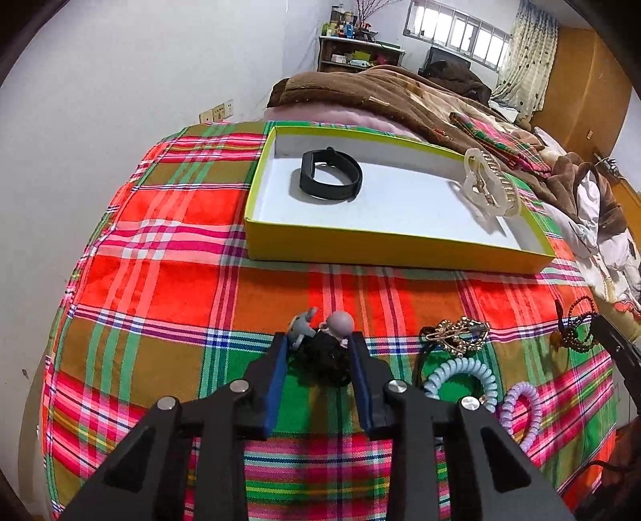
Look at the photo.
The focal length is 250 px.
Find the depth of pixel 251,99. 1.116 metres.
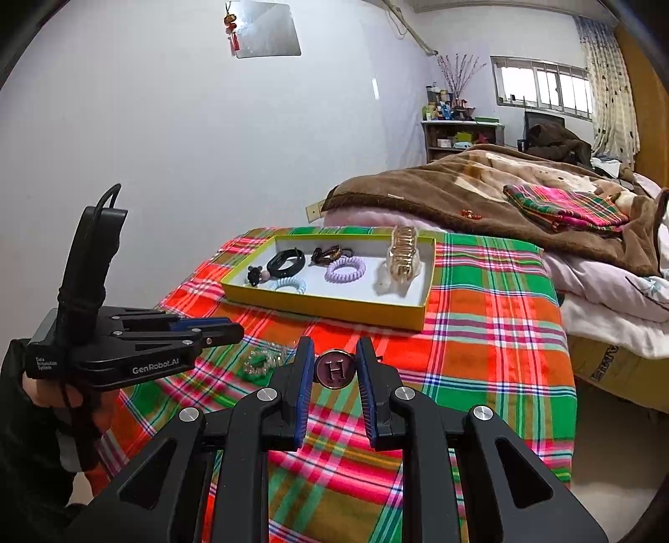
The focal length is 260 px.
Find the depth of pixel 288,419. 0.071 metres.
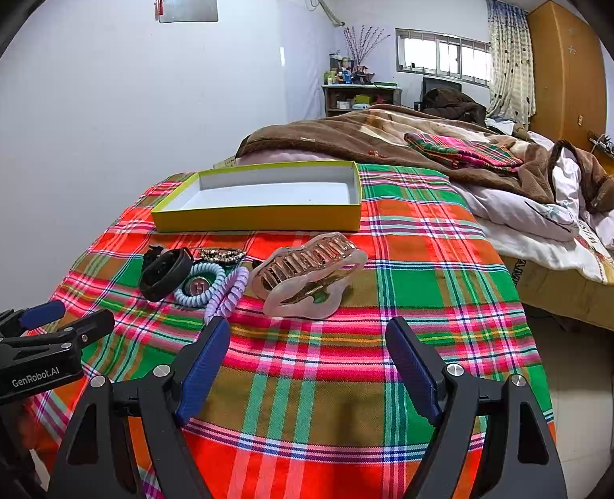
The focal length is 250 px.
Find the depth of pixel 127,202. 0.834 metres.
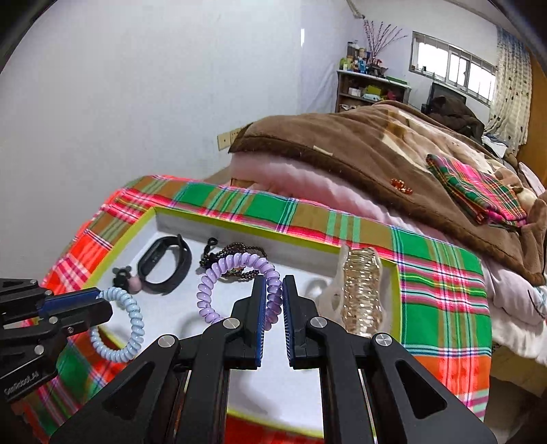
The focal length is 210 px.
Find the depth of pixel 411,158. 0.482 metres.
